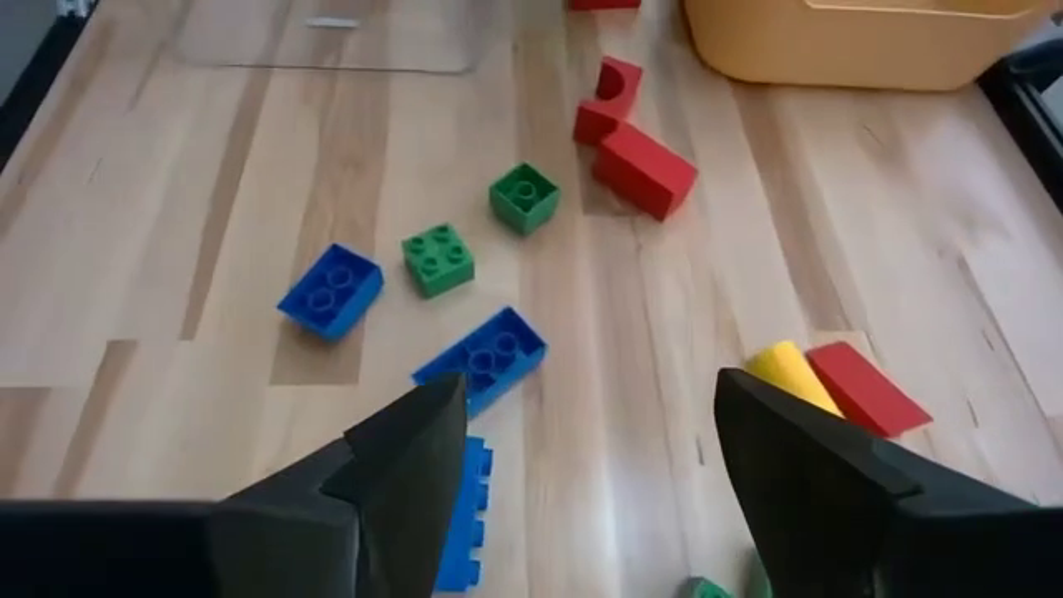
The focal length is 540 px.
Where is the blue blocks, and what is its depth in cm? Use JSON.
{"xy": [484, 356], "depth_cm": 28.1}
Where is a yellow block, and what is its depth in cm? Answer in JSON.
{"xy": [786, 369], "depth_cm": 28.3}
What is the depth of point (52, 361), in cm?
27.9
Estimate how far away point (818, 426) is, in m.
0.077
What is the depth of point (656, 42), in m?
0.452
